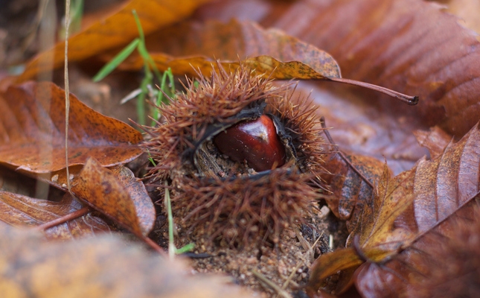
The decaying leaf near (236, 48) vs the shiny brown chestnut near (253, 144), which is nearer the lens?
Answer: the shiny brown chestnut
distance camera the open chestnut husk near (238, 156)
Use inches.
Answer: about 7.8 in
what is distance of the leaf stem near (379, 89) to the camera
Use inches.
Answer: about 8.1 in
Between pixel (95, 174) and pixel (29, 138), which is nearer the lens?
Answer: pixel (95, 174)
Can you estimate how far the leaf stem near (379, 89) is from pixel (354, 197) in inches?
Answer: about 1.4 in
